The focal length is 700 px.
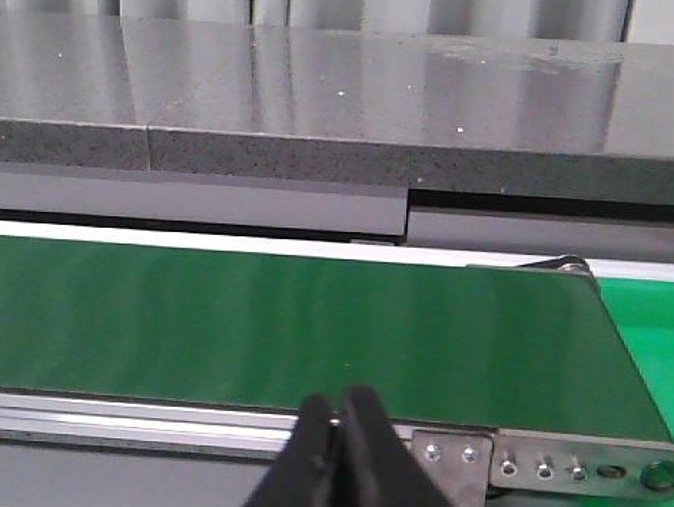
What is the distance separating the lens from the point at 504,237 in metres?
0.62

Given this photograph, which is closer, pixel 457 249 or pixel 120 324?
pixel 120 324

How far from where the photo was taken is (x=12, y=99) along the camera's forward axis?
652 millimetres

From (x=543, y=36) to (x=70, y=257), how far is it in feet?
3.21

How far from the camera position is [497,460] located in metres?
0.30

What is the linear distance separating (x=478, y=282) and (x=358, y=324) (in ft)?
0.29

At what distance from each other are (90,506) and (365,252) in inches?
12.81

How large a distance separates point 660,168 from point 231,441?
1.395ft

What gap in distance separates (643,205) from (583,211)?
4.8cm

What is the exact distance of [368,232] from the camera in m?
0.63

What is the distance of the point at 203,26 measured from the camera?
1.10 meters

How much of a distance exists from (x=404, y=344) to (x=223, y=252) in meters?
0.14

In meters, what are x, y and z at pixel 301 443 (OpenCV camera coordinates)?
(-0.005, 0.025, 0.094)

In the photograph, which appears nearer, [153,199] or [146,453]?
[146,453]

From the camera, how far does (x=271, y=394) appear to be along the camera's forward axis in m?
0.31

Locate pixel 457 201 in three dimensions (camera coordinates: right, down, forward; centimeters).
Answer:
(10.5, -4.6, 61.8)

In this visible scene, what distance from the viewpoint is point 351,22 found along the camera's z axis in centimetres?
122.2

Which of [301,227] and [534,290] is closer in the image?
[534,290]

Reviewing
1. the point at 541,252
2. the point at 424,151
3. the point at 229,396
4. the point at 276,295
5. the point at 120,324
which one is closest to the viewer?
the point at 229,396

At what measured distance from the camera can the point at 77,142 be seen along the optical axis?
23.61 inches

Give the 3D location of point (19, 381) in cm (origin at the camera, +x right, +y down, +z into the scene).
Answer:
(-14.1, 5.7, 31.4)

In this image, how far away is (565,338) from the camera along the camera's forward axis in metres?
0.36

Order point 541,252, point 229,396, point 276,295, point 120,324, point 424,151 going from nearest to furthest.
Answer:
1. point 229,396
2. point 120,324
3. point 276,295
4. point 424,151
5. point 541,252
